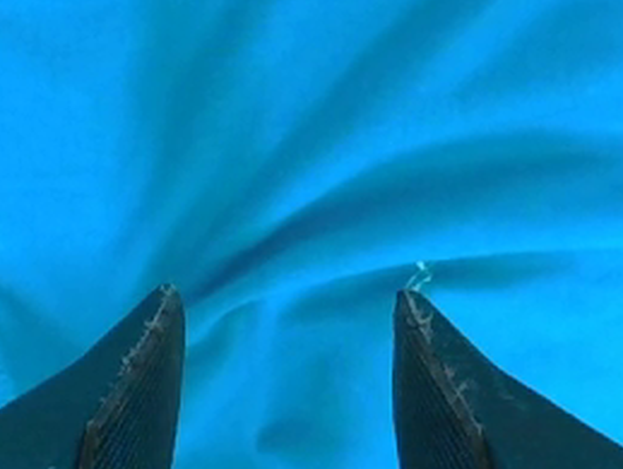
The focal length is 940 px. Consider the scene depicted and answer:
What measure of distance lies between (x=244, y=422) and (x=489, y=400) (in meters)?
0.131

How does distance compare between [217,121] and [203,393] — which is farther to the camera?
[203,393]

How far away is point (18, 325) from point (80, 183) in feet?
0.120

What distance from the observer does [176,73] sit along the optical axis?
19.4 cm

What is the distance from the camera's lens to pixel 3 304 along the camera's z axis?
0.683 ft

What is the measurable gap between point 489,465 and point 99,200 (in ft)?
0.448

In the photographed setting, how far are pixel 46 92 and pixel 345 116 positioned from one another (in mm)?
63

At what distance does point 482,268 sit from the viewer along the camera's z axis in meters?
0.217

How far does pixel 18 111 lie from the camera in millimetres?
193

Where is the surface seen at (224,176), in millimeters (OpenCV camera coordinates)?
(-19, -13, 203)

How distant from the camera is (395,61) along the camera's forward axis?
0.648 ft

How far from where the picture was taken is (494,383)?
0.348ft

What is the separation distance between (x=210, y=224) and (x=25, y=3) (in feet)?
0.198

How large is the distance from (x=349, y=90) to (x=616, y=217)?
68mm

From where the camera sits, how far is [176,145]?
200 millimetres

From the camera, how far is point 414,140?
20.4cm

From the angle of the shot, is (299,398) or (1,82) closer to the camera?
(1,82)

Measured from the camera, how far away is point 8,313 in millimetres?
209

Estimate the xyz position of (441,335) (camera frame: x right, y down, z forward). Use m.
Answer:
(0.017, 0.013, 0.124)

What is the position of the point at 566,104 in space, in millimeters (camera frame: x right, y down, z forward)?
(55, -28, 204)
